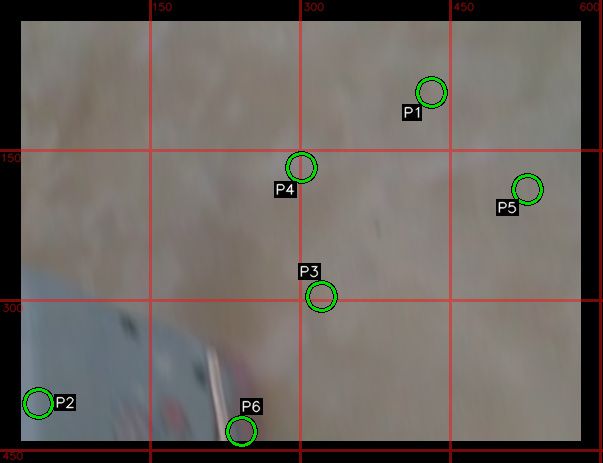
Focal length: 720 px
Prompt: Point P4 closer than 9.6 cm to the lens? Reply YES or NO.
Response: NO

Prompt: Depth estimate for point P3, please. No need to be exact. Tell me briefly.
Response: Depth: 19 cm.

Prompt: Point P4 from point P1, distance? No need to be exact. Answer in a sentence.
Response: The distance is about 4 cm.

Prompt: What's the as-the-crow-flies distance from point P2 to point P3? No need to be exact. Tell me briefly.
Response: About 8 cm.

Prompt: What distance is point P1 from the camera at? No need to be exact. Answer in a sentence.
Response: I'd estimate 19 cm.

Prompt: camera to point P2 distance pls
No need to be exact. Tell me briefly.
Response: Depth: 13 cm.

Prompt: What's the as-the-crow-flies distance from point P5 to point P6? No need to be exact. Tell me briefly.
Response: About 9 cm, straight-line.

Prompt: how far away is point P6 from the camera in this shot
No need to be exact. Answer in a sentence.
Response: It's roughly 19 cm from the lens.

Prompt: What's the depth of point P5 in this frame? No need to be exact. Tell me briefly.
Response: Approximately 17 cm.

